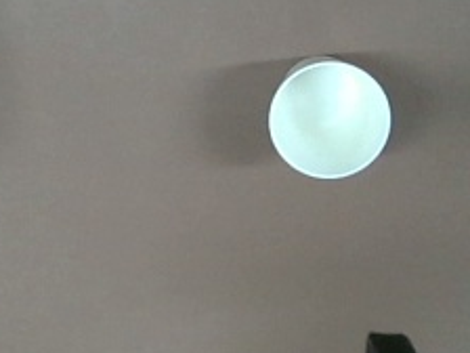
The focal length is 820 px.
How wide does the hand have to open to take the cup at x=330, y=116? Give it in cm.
Somewhere near 7.7 centimeters.
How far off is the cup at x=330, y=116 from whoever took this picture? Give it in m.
I'd say 0.542 meters.
